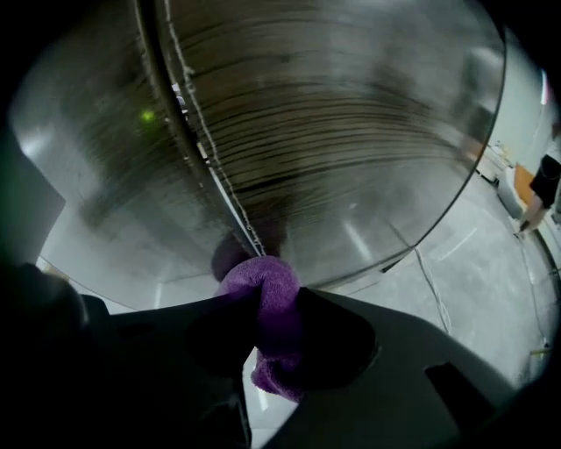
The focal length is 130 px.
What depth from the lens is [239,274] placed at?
104 mm

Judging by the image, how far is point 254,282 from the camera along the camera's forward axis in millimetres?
100

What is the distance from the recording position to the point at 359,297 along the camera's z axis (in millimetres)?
426

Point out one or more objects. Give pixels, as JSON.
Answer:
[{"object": "purple cloth", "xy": [263, 284]}]

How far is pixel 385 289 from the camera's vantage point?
43.2 centimetres
